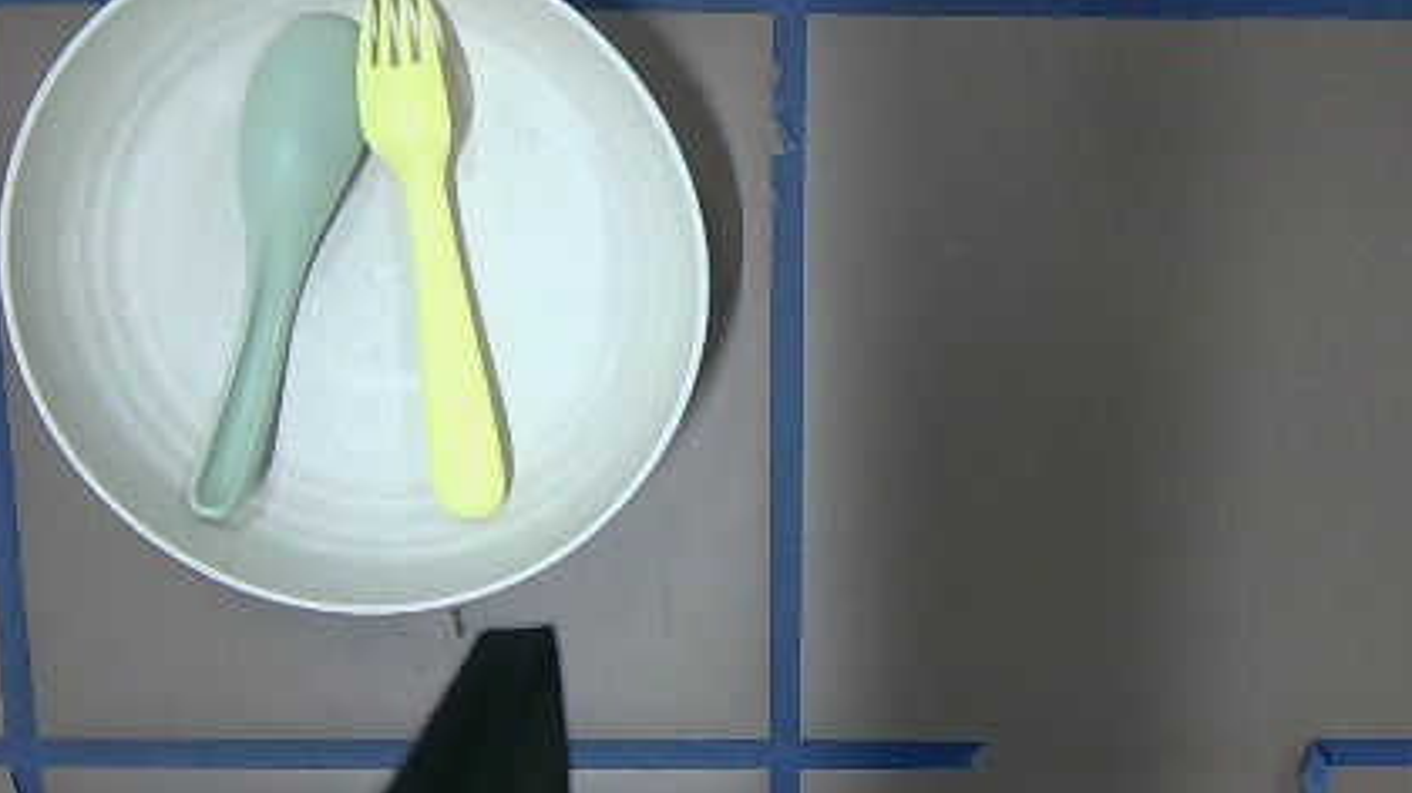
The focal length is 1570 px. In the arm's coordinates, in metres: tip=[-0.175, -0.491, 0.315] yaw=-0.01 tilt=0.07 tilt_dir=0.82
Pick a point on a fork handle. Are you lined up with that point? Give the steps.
Fork handle: at (468, 472)
Where the gripper would land: (929, 251)
Error right in the image ≈ -0.138 m
Error up in the image ≈ -0.061 m
Image right, in the arm's axes = (cos(yaw), sin(yaw)) = (cos(-0.01), sin(-0.01)) = (1.000, -0.010)
Image up, in the arm's axes = (-sin(yaw), cos(yaw)) = (0.010, 1.000)
Move = error right × image right + error up × image up = -0.138 × (1.000, -0.010) + (-0.061) × (0.010, 1.000) = (-0.139, -0.060) m
Goal = tip + move = (-0.175, -0.491) + (-0.139, -0.060) = (-0.314, -0.551) m
Distance to move = √((-0.139)² + (-0.060)²) = 0.151 m
Lined up (within 0.02 m)? 0.151 ≥ 0.02, so no
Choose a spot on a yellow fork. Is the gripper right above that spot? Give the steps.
Yellow fork: at (401, 35)
Where the gripper would land: (929, 251)
Error right in the image ≈ -0.148 m
Error up in the image ≈ 0.067 m
Image right, in the arm's axes = (cos(yaw), sin(yaw)) = (cos(-0.01), sin(-0.01)) = (1.000, -0.010)
Image up, in the arm's axes = (-sin(yaw), cos(yaw)) = (0.010, 1.000)
Move = error right × image right + error up × image up = -0.148 × (1.000, -0.010) + 0.067 × (0.010, 1.000) = (-0.147, 0.068) m
Goal = tip + move = (-0.175, -0.491) + (-0.147, 0.068) = (-0.322, -0.423) m
Distance to move = √((-0.147)² + 0.068²) = 0.162 m
Lined up (within 0.02 m)? 0.162 ≥ 0.02, so no
